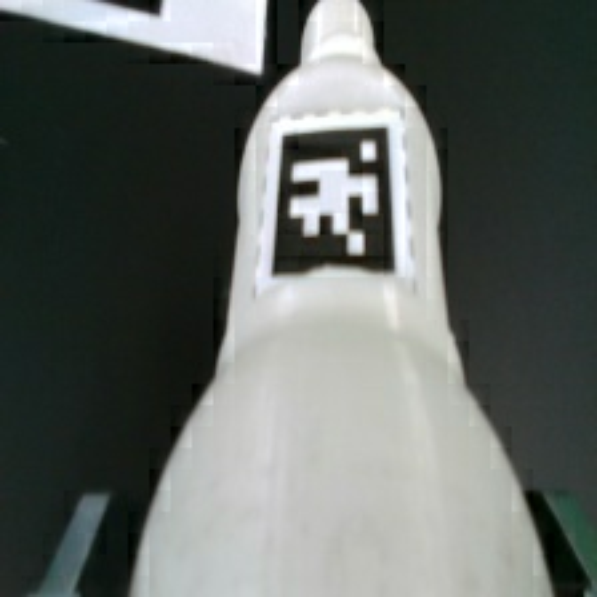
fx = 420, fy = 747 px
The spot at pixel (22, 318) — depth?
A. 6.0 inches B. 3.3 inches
A
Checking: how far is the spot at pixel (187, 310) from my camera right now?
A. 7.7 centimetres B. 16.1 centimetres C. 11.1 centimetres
B
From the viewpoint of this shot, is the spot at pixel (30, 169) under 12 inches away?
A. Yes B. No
A
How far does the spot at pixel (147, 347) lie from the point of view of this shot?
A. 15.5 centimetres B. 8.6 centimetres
A
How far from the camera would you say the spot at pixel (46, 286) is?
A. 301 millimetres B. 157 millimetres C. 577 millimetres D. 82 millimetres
B
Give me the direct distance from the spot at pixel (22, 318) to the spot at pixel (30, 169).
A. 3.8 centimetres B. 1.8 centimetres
A
